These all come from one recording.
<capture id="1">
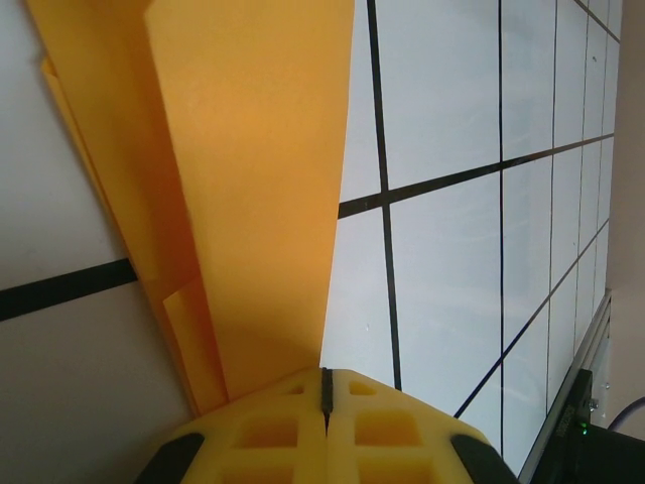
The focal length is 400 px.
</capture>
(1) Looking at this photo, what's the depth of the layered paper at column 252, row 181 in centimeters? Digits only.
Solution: 7.5
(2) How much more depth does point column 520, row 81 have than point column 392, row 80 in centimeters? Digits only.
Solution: 8.5
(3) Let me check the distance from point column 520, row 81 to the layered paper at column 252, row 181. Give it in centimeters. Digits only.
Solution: 18.3
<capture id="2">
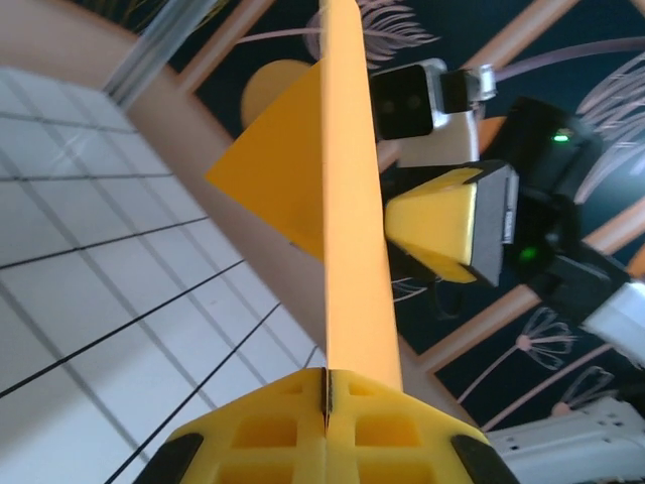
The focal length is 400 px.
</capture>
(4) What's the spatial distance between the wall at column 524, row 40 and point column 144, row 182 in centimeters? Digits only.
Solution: 64.7
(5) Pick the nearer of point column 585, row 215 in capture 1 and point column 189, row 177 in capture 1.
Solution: point column 189, row 177 in capture 1
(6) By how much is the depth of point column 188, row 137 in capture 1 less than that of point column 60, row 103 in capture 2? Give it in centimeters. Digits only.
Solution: 52.1
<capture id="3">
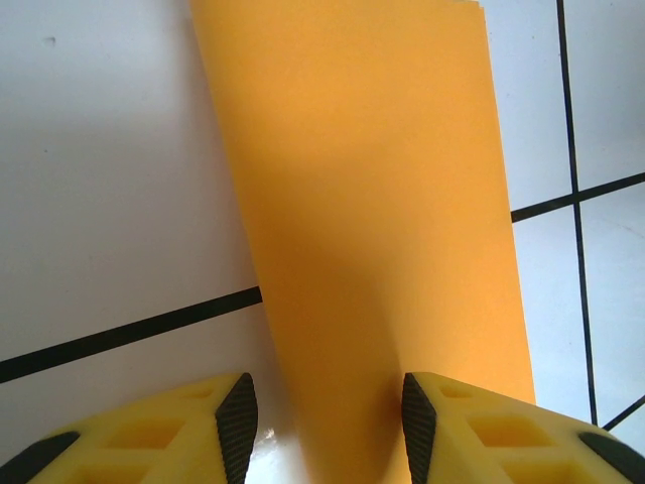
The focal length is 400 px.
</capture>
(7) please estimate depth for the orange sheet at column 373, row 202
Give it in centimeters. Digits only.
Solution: 10.2
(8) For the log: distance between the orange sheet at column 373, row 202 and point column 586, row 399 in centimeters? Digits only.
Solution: 13.3
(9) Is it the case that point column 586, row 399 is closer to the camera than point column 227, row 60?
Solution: No
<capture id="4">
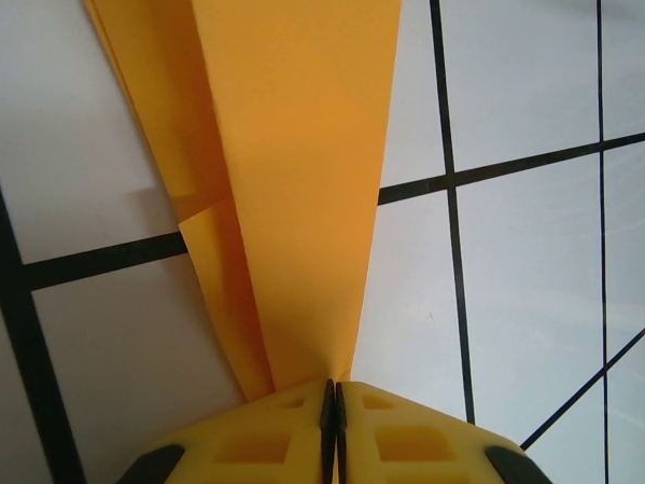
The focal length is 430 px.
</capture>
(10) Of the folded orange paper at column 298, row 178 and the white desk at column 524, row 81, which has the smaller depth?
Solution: folded orange paper
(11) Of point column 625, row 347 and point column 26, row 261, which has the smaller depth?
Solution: point column 26, row 261
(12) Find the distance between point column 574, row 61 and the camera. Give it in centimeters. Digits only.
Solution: 15.4
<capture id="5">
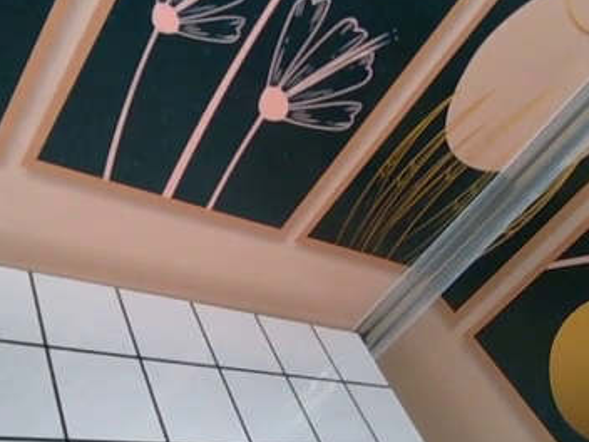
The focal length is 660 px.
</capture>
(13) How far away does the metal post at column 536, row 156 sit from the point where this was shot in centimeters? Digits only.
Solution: 89.4
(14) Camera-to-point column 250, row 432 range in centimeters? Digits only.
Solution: 64.9
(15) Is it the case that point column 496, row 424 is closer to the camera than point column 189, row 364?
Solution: No
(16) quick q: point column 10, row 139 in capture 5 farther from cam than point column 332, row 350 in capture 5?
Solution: No
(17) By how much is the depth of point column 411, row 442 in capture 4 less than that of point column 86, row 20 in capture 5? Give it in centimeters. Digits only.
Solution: 45.7
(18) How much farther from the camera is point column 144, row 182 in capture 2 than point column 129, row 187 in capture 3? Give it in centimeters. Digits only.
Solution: 54.5
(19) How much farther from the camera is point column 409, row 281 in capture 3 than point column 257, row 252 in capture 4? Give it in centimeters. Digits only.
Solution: 3.0
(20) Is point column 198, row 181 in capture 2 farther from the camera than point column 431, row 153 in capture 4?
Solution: Yes
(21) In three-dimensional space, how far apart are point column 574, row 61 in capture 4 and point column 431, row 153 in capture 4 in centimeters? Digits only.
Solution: 8.8
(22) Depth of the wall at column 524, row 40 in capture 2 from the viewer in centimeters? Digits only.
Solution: 63.4
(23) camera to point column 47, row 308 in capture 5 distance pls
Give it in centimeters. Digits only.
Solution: 60.5
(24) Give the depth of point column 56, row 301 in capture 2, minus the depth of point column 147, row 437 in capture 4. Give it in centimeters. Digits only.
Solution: 29.6
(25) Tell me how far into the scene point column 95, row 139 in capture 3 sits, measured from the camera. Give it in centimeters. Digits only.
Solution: 7.7
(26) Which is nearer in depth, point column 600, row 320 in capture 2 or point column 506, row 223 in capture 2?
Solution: point column 506, row 223 in capture 2
